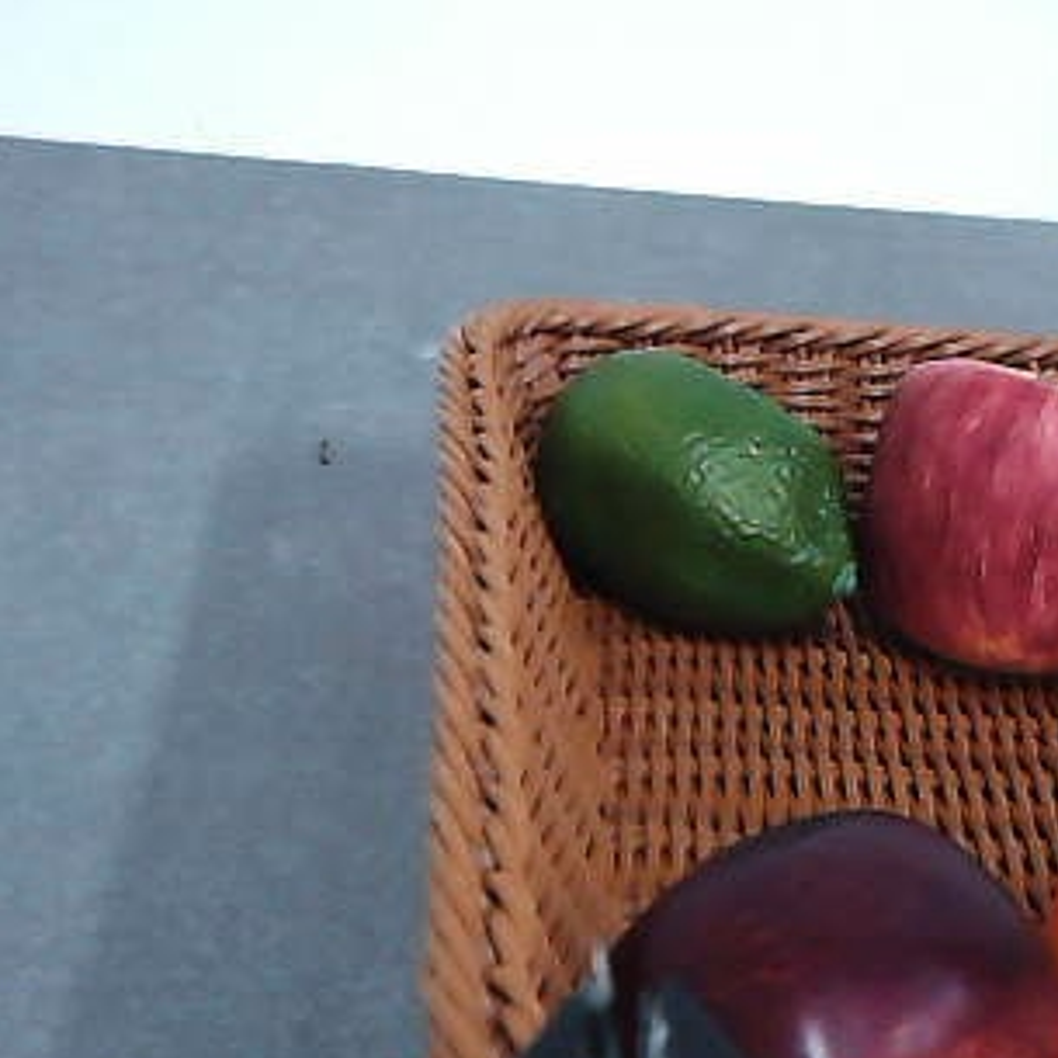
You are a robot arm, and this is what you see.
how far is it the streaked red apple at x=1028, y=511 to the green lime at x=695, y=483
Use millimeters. Around 72 millimeters.
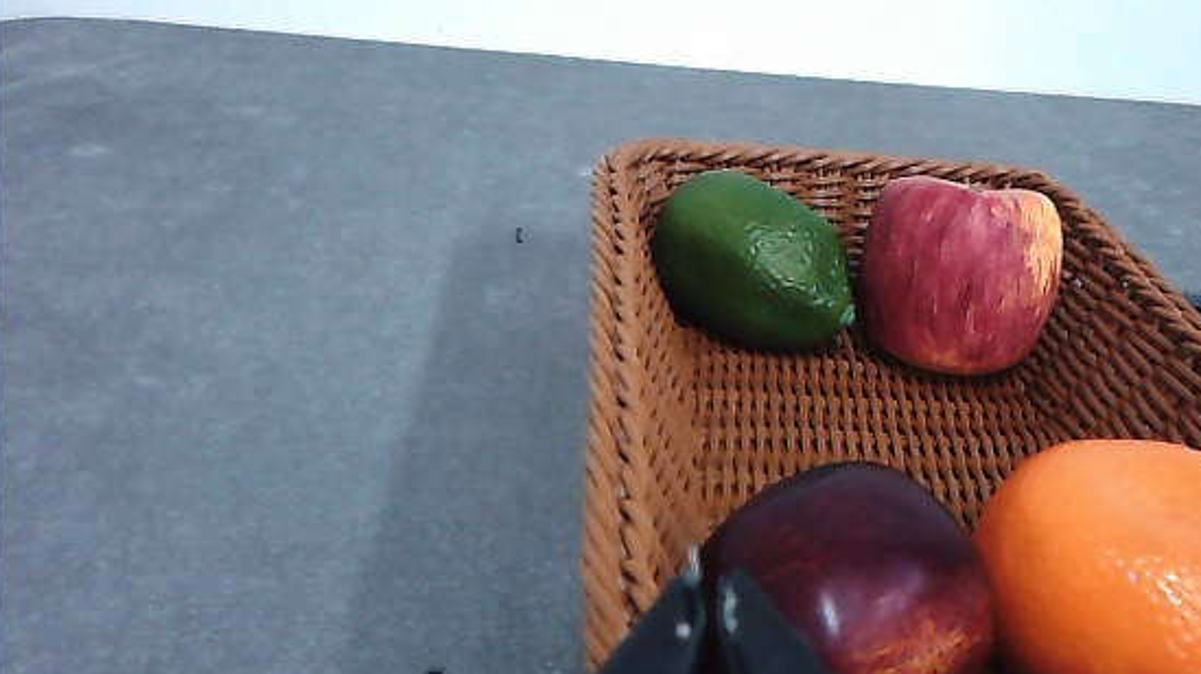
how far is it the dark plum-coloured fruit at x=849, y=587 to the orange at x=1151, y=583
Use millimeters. Around 66 millimeters.
